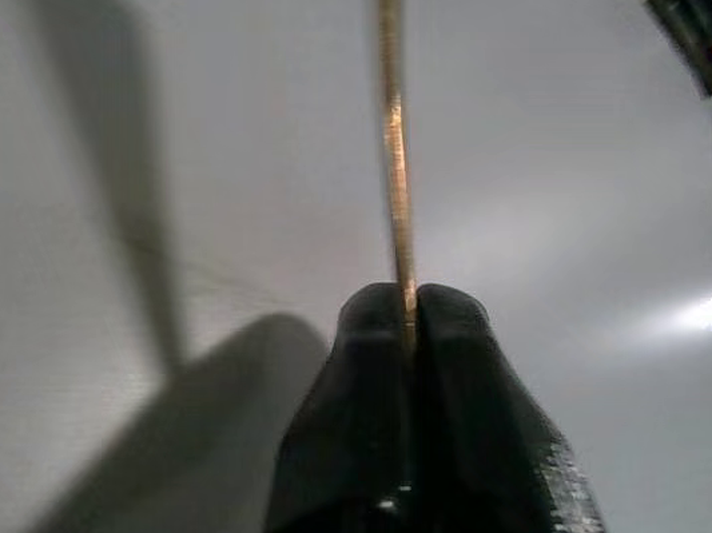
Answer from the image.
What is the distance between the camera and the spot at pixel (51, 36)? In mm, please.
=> Its depth is about 87 millimeters.
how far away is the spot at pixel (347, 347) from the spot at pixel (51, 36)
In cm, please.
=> Approximately 7 centimeters.
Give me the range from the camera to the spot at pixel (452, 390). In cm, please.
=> That's 7 centimeters.
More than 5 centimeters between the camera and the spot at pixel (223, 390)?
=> Yes.
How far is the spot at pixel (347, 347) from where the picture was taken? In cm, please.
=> The camera is 7 centimeters from the spot at pixel (347, 347).
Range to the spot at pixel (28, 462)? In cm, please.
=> The spot at pixel (28, 462) sits about 7 centimeters away.
